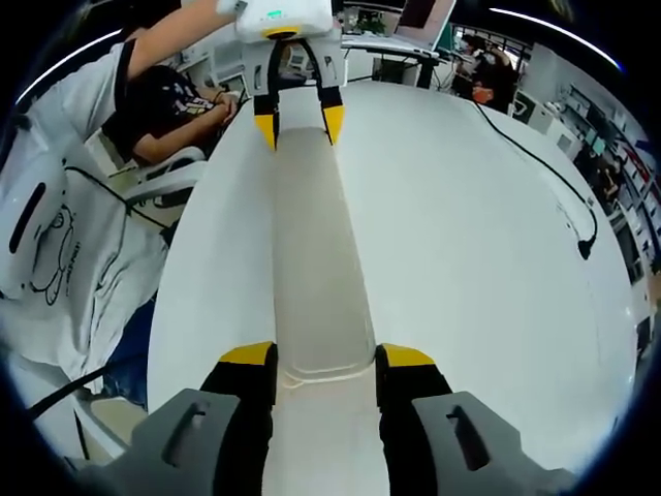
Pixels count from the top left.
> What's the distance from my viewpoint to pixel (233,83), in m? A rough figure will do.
2.04 meters
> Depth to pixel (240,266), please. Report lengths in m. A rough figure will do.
0.17 meters
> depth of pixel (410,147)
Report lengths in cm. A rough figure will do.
26 centimeters
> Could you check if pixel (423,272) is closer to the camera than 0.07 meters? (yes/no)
no
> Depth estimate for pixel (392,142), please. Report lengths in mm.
266 millimeters
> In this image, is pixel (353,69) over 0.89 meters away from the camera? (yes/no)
yes
